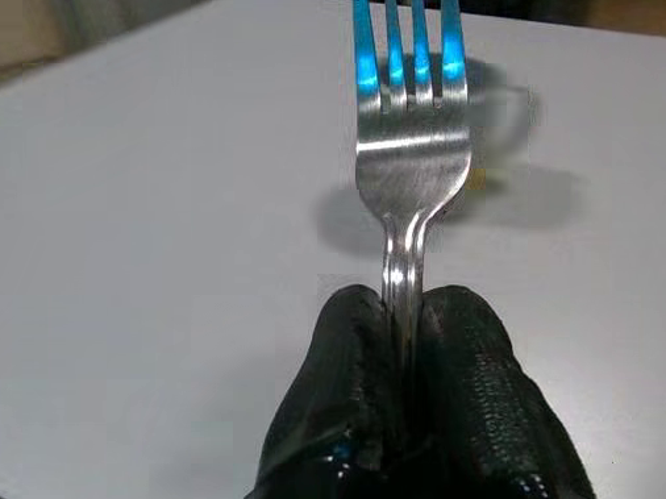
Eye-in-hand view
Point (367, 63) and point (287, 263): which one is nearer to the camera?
point (367, 63)
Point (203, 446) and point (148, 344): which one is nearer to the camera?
point (203, 446)
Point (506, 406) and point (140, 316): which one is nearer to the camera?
point (506, 406)
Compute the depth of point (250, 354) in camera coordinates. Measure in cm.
~26.2 cm
